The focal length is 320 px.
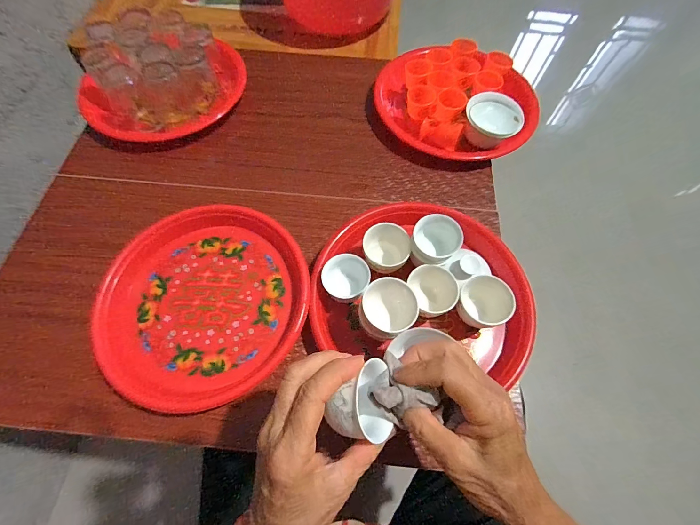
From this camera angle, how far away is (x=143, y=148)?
487 mm

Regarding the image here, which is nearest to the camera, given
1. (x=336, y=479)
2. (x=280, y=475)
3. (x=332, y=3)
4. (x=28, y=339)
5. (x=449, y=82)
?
(x=280, y=475)

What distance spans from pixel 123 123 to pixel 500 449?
24.58 inches

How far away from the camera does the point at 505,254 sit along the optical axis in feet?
1.278

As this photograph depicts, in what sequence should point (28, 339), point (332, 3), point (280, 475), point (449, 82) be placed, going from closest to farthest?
point (280, 475) → point (28, 339) → point (449, 82) → point (332, 3)

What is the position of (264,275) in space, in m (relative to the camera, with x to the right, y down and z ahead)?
(-0.106, 0.017, 0.395)

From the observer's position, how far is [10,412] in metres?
0.333

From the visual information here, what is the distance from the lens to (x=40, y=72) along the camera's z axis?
23.58 inches

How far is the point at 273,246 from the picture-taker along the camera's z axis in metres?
0.410

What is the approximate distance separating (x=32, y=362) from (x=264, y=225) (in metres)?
0.293

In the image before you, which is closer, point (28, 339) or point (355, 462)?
point (355, 462)

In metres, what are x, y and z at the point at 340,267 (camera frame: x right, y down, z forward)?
(-0.012, 0.007, 0.399)

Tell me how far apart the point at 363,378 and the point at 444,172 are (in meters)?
0.347

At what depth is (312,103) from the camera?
0.546 metres

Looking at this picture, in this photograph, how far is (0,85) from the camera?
0.542 metres

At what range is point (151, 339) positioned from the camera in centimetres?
36.6

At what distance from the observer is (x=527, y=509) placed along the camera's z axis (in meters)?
0.197

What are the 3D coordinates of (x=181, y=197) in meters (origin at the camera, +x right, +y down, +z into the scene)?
(-0.240, -0.093, 0.453)

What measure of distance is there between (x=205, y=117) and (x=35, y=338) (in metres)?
0.383

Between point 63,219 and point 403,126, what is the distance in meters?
0.490

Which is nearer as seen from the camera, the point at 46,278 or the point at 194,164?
the point at 46,278

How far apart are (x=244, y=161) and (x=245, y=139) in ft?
0.155

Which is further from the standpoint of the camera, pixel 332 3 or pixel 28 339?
pixel 332 3
